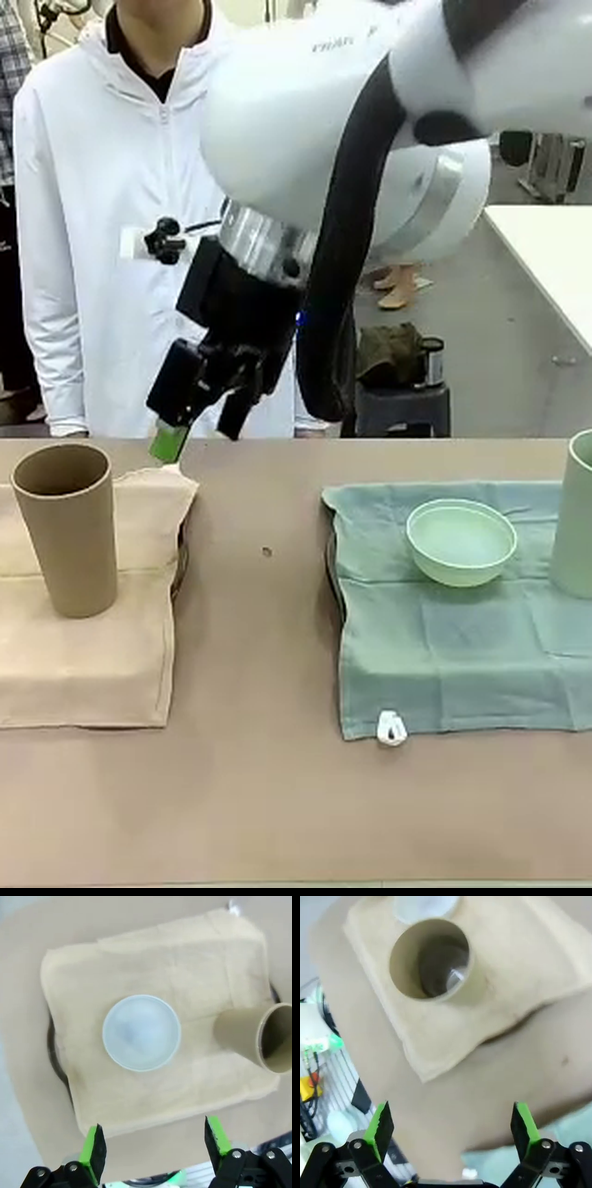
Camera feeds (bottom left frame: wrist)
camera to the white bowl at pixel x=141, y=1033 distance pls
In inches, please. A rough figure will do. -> 15
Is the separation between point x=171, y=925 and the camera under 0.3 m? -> nope
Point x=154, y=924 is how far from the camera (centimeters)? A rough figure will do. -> 38
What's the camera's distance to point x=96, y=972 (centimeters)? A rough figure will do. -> 36
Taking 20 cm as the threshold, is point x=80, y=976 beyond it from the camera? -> yep
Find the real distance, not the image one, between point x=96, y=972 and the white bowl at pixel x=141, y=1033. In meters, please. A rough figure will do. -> 0.13
